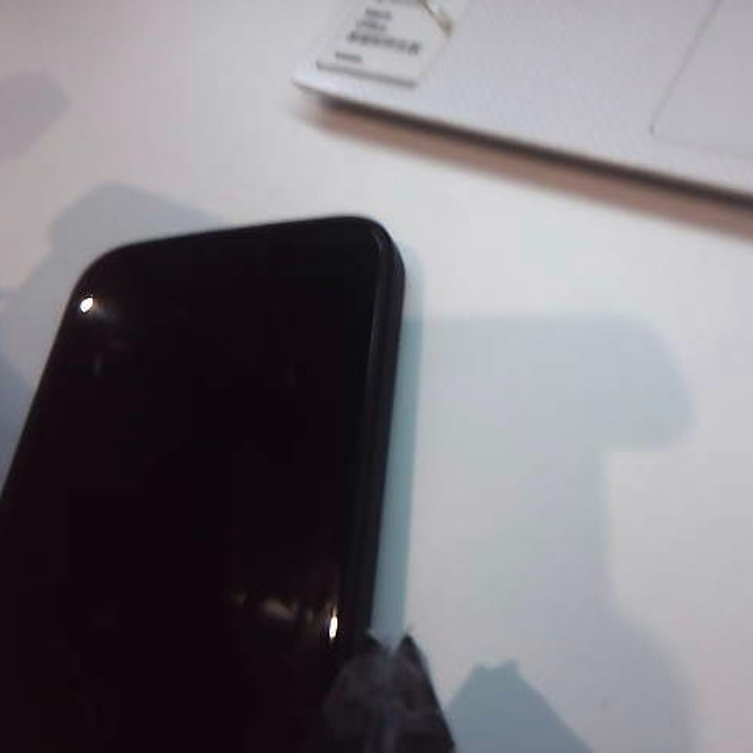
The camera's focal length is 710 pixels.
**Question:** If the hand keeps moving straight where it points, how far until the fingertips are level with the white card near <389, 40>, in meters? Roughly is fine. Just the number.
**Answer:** 0.13

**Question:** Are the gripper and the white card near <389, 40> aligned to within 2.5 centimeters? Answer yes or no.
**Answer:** no

